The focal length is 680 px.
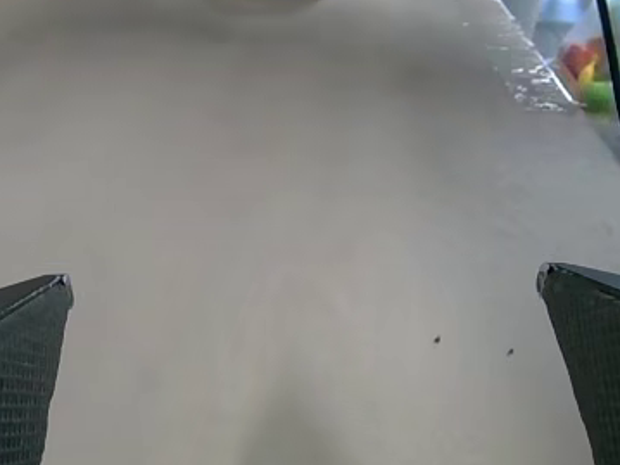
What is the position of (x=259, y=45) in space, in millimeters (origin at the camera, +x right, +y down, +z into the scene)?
(-24, -87, 316)

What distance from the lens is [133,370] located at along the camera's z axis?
154mm

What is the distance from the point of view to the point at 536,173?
0.238 metres

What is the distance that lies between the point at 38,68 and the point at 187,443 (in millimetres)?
206

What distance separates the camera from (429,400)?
0.153 metres

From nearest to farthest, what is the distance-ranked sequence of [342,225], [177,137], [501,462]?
[501,462]
[342,225]
[177,137]

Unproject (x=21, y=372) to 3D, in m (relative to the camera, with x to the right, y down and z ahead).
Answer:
(-0.035, 0.017, 0.080)

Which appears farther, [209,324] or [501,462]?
[209,324]

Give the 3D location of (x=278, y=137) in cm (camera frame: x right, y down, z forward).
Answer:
(-1.2, -3.5, 24.8)

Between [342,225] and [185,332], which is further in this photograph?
[342,225]

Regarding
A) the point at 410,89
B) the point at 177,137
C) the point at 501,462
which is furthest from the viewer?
the point at 410,89

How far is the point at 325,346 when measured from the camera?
165 mm

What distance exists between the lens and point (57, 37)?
12.37 inches

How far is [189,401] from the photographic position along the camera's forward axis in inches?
5.83

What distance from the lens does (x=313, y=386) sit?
15.4 cm

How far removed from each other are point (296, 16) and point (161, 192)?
17.5 cm

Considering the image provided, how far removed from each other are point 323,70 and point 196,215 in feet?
0.394

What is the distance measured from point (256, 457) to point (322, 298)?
52 mm

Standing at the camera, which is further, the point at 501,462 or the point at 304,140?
the point at 304,140

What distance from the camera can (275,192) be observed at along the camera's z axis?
0.218 metres

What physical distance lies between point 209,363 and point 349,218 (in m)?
0.071

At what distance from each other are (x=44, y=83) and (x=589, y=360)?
0.810ft

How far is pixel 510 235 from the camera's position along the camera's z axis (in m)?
0.207
